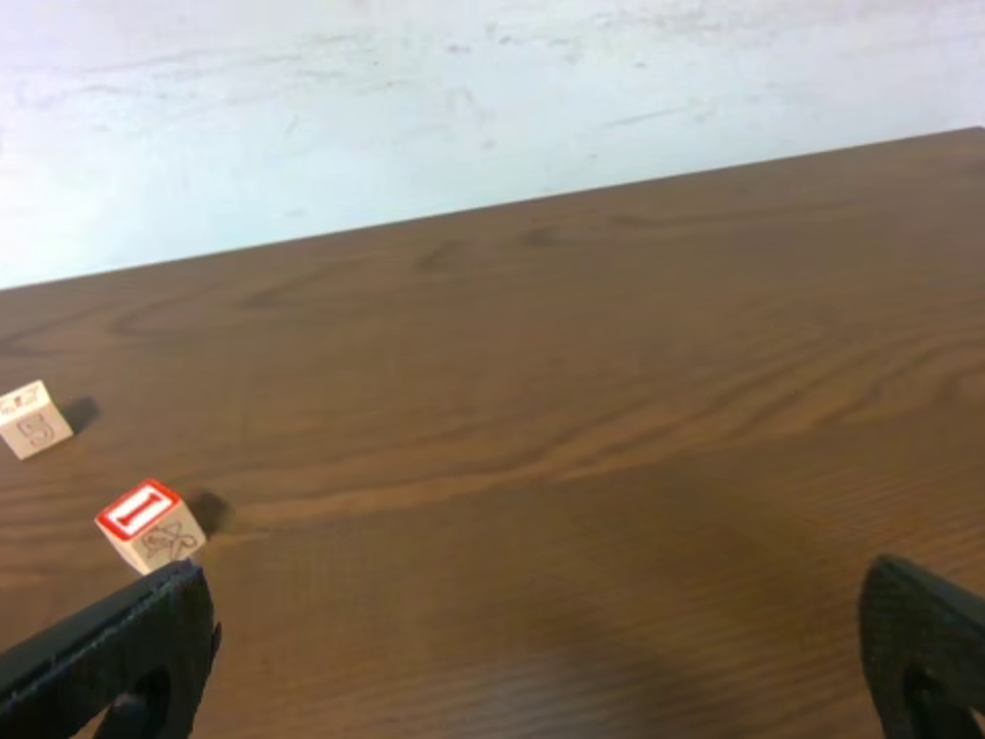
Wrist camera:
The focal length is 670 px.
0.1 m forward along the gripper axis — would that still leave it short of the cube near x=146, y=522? yes
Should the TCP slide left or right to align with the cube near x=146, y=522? left
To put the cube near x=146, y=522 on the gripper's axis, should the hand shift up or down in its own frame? down
